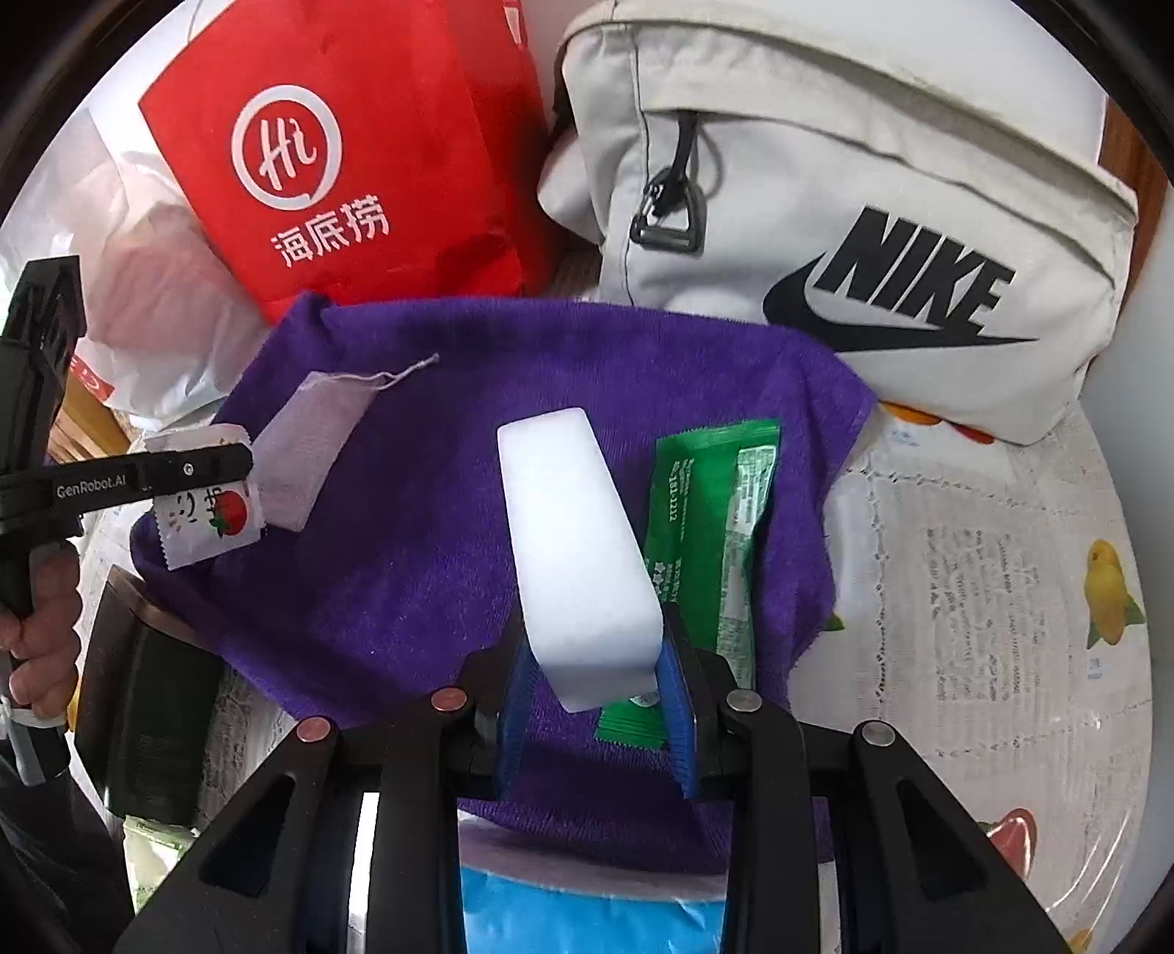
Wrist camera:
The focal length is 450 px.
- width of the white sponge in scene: 3.1 cm
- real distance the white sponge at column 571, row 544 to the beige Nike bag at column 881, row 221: 16.9 cm
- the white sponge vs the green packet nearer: the white sponge
